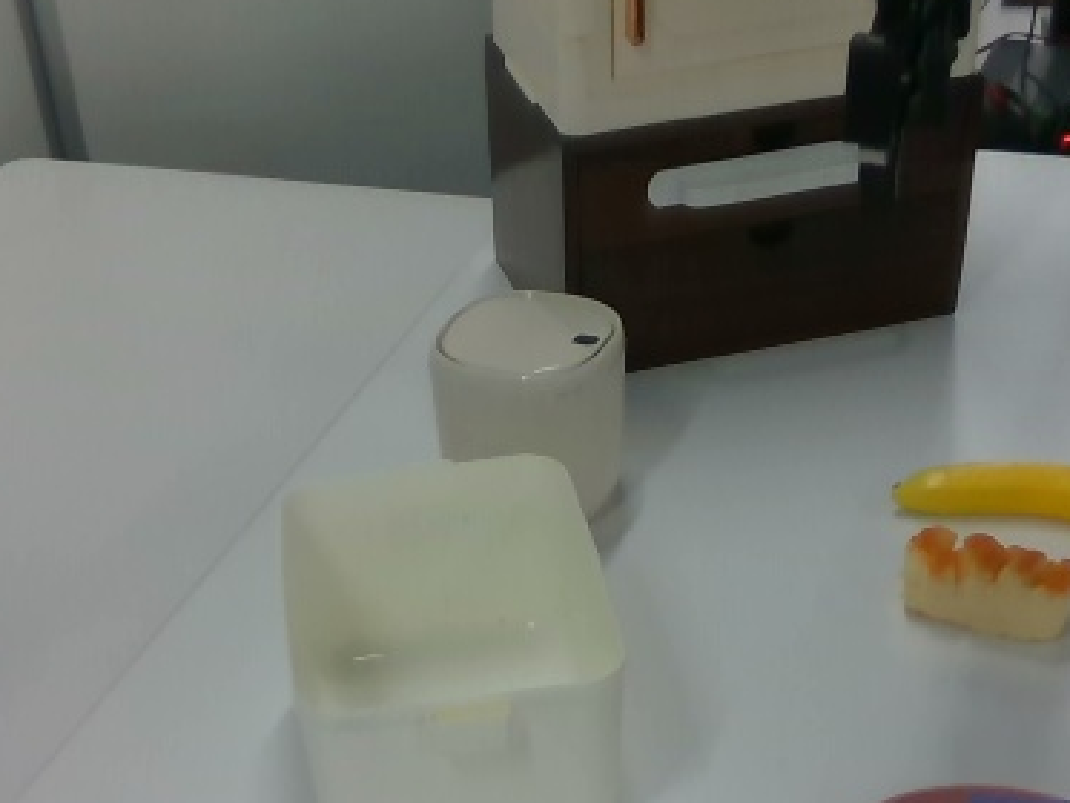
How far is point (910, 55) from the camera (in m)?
0.958
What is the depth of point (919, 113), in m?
1.060
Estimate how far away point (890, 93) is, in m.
0.936
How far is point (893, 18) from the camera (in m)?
0.944
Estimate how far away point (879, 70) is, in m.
0.932
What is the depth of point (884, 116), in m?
0.944
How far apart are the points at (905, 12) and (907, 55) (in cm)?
2.5
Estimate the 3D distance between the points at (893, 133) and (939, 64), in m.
0.100
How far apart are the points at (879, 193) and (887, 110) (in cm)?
6.3
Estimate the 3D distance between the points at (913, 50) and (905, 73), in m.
0.017
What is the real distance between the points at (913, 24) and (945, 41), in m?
0.070
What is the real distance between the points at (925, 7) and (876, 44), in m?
0.051
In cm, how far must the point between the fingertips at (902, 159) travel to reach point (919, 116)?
4.4
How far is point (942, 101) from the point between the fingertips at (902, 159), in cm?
4.8
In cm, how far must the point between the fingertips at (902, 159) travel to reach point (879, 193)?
5.6
